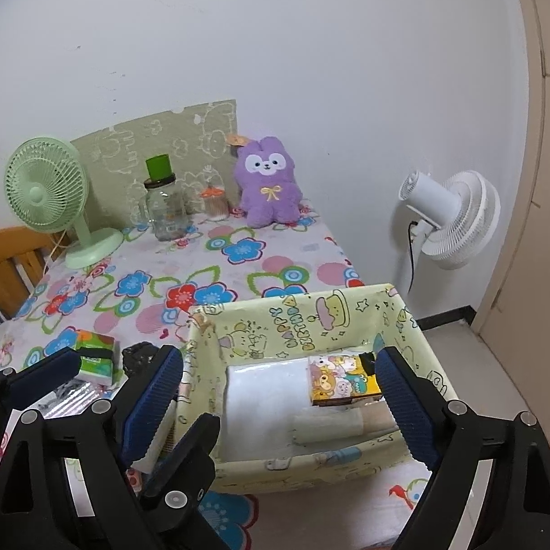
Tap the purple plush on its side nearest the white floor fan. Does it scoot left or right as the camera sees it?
Left
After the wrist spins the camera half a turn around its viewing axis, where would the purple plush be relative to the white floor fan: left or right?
Right
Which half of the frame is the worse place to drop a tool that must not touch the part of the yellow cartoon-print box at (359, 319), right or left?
Right
